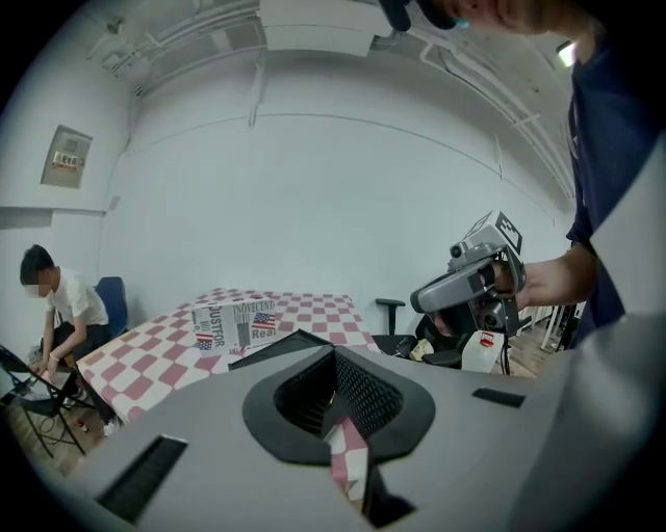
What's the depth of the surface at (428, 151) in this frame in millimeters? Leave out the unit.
1016

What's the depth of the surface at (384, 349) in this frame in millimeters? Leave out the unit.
966

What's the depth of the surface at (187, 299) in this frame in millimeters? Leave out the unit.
1034

